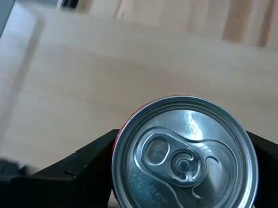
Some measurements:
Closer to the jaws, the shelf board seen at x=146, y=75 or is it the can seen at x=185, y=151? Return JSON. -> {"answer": "can"}
